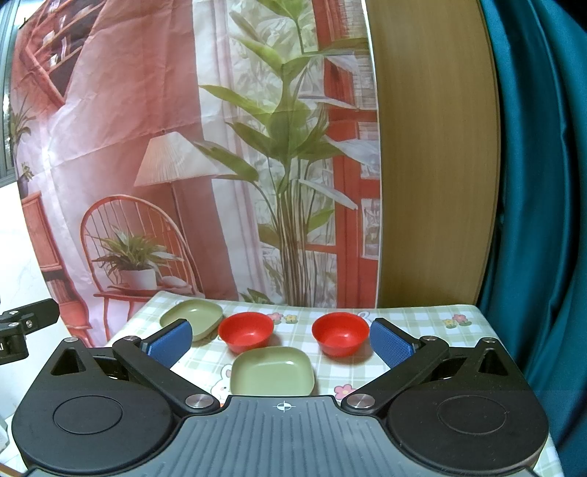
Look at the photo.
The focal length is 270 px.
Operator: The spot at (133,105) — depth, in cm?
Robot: That's 54.6 centimetres.
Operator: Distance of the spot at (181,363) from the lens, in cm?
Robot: About 52.9 centimetres.
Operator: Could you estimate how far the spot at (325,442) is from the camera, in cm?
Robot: Somewhere near 4.5 centimetres.
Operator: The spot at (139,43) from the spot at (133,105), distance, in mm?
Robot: Best guess: 175 millimetres.
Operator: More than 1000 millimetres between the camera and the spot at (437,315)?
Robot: No.
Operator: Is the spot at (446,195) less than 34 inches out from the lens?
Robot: Yes.
